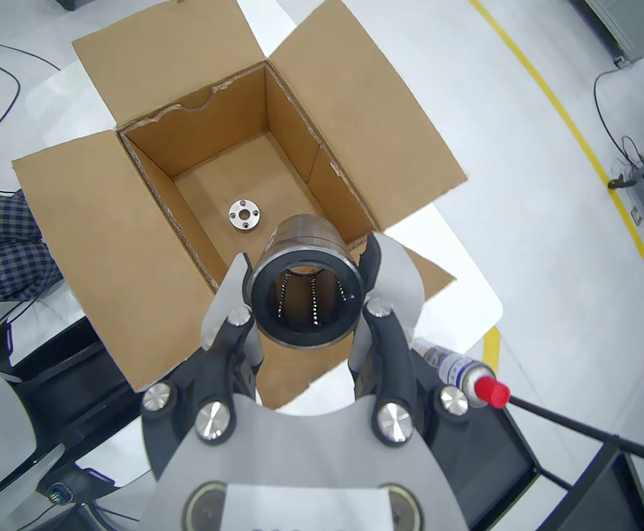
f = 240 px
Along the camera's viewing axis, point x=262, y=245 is 467 mm out.
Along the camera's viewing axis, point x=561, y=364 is 1194 mm out.
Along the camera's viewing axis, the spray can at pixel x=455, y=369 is 352 mm out.
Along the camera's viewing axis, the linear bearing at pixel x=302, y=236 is 108 mm out.
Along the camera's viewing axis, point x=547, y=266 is 1263 mm out.
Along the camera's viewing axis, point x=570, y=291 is 1262 mm out.
